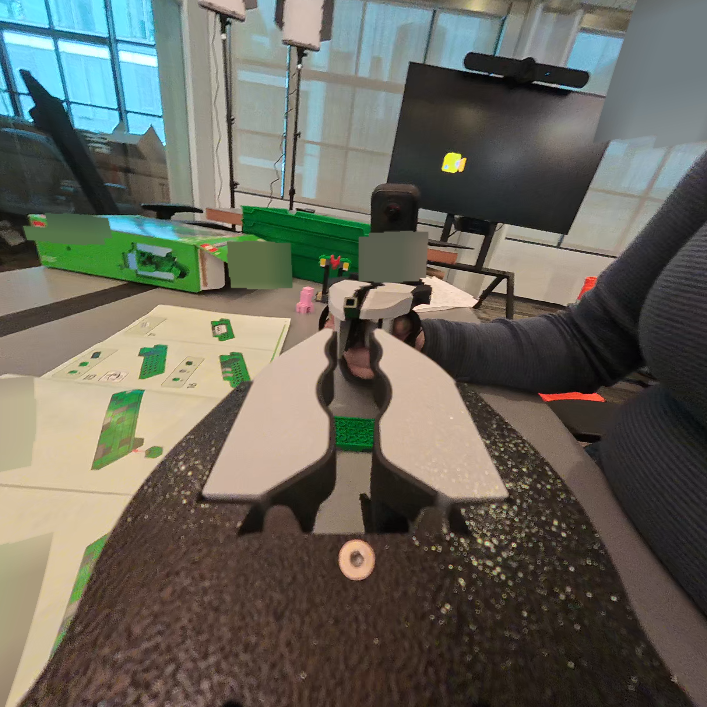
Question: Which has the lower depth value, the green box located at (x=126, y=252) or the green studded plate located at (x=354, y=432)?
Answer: Pretty sure it's the green studded plate.

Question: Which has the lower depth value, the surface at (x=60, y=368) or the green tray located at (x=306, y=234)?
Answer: Pretty sure it's the surface at (x=60, y=368).

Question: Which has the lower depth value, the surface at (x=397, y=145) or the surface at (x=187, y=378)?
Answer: Pretty sure it's the surface at (x=187, y=378).

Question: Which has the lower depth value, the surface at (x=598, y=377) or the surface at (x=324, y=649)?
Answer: Pretty sure it's the surface at (x=324, y=649).

